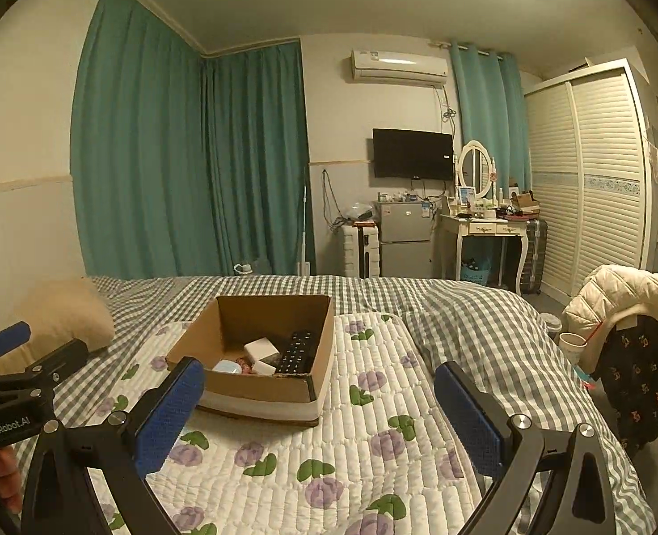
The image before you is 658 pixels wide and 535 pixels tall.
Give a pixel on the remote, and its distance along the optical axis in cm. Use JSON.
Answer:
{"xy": [297, 351], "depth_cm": 41.2}

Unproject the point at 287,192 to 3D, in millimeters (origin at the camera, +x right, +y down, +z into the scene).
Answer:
(-374, -680, 2420)

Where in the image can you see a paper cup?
[571, 345]

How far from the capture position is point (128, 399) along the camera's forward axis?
1.085ft

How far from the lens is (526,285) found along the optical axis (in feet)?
6.878

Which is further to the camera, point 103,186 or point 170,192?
point 170,192

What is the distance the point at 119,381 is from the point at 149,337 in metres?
0.152

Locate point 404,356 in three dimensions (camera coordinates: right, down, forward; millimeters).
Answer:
(126, 146, 429)

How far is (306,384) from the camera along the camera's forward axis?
0.305m

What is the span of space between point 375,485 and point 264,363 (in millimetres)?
258

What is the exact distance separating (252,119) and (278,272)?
149.0cm

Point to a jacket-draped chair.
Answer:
(625, 338)

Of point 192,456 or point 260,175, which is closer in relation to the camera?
point 192,456

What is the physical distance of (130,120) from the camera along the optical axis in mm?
1136

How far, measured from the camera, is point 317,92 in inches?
84.71

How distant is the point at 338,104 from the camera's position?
2.172 m

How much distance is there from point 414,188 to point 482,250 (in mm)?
874

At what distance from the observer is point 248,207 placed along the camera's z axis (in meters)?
2.453

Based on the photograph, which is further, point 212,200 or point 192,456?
point 212,200

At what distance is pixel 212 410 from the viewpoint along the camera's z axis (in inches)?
14.09
